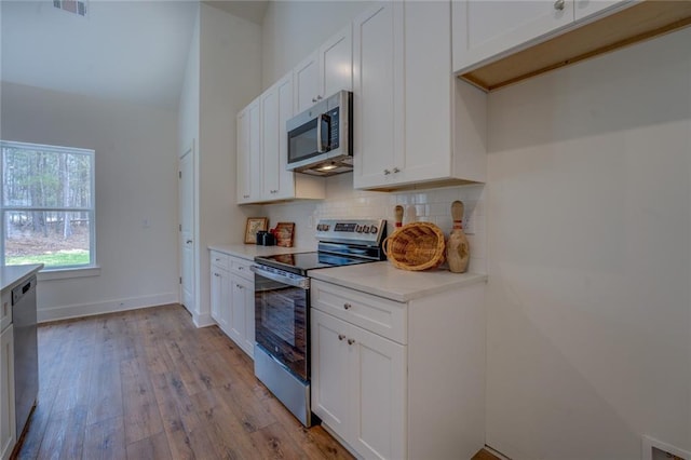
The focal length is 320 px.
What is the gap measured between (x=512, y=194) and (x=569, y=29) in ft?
2.28

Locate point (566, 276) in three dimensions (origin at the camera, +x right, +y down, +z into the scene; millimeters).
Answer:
(964, 205, 1393)

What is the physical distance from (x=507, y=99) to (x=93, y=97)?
14.9ft

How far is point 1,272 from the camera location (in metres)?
1.76

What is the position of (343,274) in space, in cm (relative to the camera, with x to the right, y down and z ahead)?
(-1, 23, 164)

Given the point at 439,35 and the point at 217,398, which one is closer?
the point at 439,35

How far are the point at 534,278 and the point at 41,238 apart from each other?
4.89m

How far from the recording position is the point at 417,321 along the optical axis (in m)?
1.28

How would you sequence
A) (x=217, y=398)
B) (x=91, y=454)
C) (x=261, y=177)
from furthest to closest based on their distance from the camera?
1. (x=261, y=177)
2. (x=217, y=398)
3. (x=91, y=454)

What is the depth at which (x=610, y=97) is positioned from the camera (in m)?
1.26

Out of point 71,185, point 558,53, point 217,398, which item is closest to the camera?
point 558,53

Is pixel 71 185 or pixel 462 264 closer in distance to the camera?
pixel 462 264

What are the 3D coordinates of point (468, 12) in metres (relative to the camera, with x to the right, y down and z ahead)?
(0.52, -0.93, 1.36)

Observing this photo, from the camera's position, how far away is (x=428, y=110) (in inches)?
60.1

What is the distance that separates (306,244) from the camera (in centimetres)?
311

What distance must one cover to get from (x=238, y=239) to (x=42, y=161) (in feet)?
7.83

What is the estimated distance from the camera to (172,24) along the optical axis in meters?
3.51

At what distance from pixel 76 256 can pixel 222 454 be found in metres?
3.56

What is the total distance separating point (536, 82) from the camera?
147 cm

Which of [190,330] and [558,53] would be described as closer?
[558,53]

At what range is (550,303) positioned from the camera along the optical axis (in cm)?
145

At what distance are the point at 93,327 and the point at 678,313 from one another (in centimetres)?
463

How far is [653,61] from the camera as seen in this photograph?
1.16 metres
